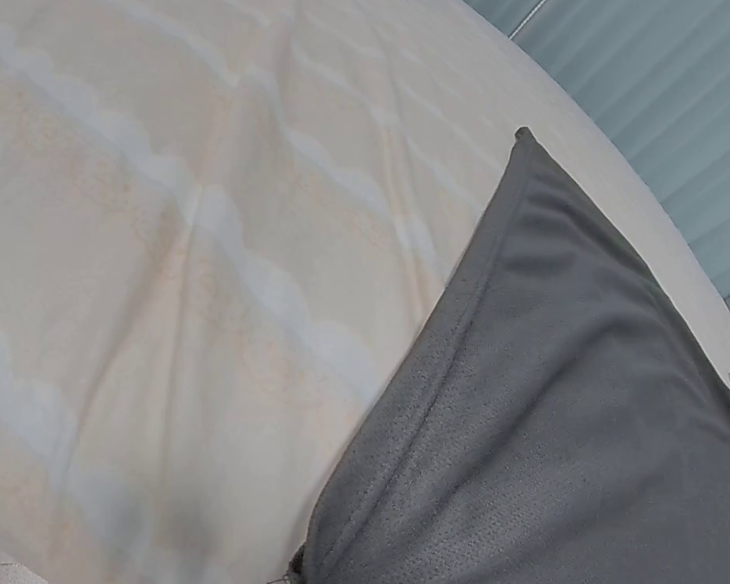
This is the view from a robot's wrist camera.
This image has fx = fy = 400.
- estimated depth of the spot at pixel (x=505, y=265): 20 centimeters
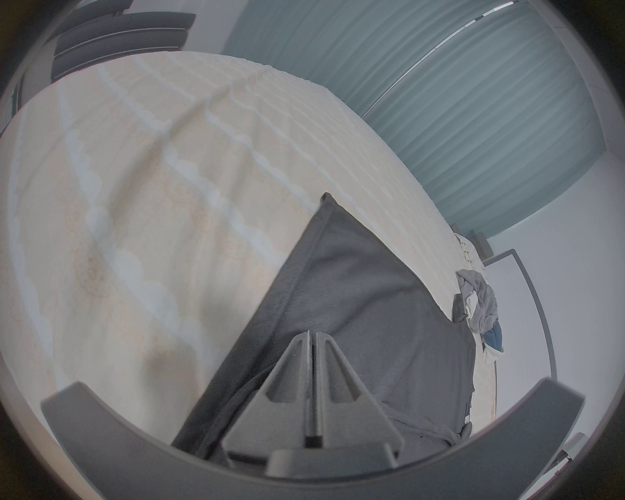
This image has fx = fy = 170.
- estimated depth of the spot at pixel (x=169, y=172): 10 centimeters
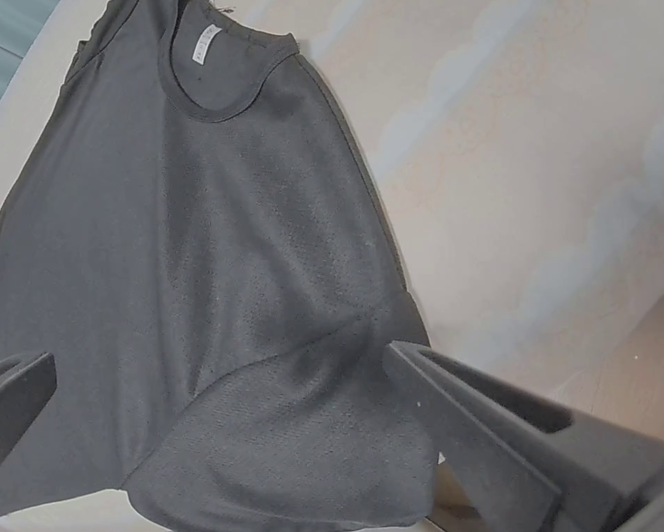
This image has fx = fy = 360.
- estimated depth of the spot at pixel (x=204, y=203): 19 centimeters
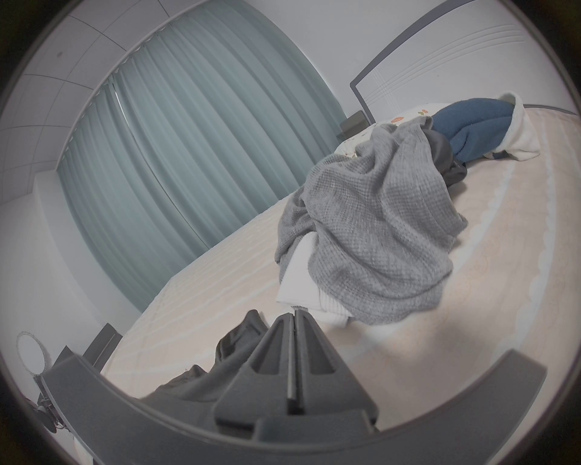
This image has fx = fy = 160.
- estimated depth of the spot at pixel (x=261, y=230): 60 centimeters
